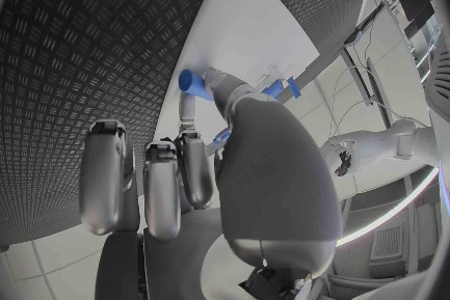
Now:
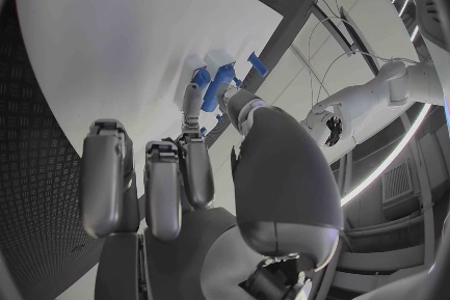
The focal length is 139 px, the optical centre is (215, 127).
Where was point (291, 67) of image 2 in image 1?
[309, 101]
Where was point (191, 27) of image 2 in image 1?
[272, 44]
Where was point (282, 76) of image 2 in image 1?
[300, 105]
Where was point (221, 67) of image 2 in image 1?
[276, 80]
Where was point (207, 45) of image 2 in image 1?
[272, 60]
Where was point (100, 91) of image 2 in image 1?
[213, 59]
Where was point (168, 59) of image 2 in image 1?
[252, 60]
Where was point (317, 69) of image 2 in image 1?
[335, 108]
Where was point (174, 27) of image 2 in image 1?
[266, 40]
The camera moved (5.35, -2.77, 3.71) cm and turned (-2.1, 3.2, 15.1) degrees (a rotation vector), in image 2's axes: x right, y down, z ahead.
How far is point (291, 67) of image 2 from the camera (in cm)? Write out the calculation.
Match in image 1: (309, 101)
Lens distortion: too large to triangulate
Depth by eye ≈ 125.4 cm
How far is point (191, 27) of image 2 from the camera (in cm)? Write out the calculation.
Match in image 1: (272, 44)
Lens distortion: too large to triangulate
Depth by eye ≈ 10.0 cm
